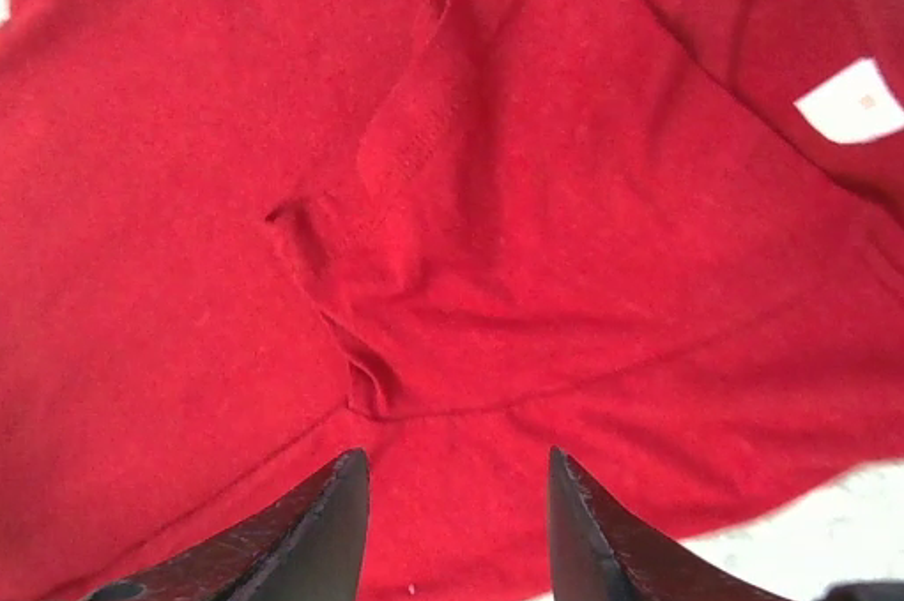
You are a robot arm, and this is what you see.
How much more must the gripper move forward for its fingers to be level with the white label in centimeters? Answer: 13.3
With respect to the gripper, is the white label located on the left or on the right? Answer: right
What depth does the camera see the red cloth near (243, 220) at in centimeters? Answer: 31.3
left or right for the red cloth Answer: left
